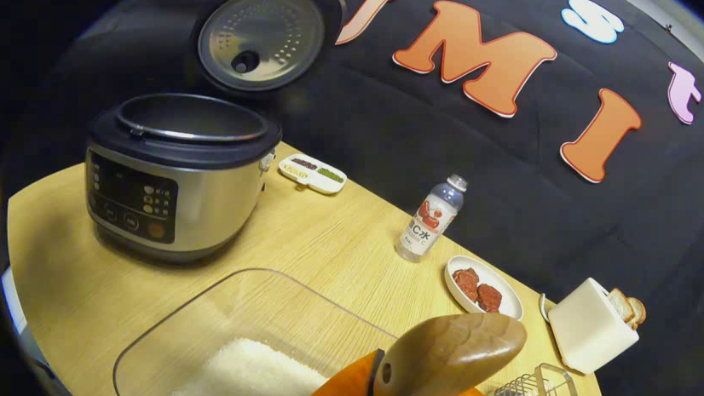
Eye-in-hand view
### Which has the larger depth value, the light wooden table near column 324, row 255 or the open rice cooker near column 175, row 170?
the light wooden table

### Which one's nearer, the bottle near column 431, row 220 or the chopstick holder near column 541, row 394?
the chopstick holder

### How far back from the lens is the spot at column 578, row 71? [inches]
18.5 in

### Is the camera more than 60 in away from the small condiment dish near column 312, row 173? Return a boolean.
false

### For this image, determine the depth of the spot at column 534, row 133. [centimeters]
57.7 cm

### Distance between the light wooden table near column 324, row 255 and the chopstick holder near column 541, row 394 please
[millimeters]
367 mm

